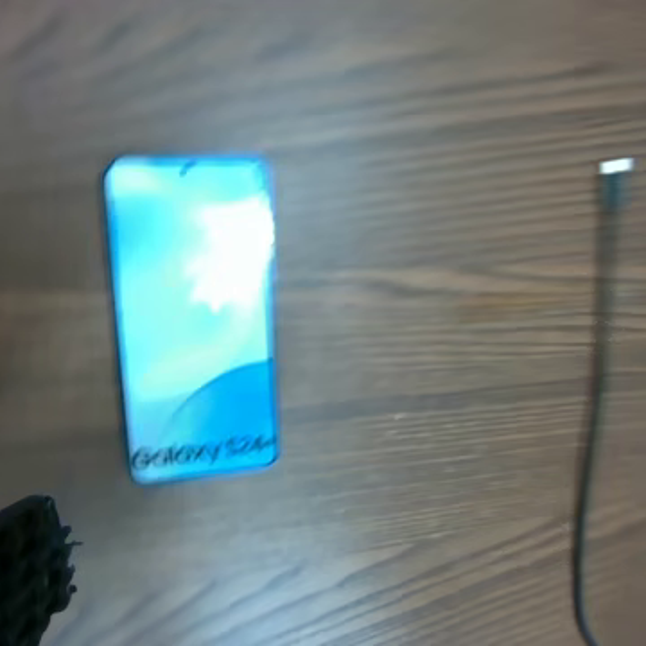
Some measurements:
Question for the scene: gripper goes 9 cm ahead in its facing direction — is the phone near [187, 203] still beyond it?
Answer:
yep
From the jaws, how far left or right is the phone, in centimeters? A rough figure will do.
Answer:
left by 8
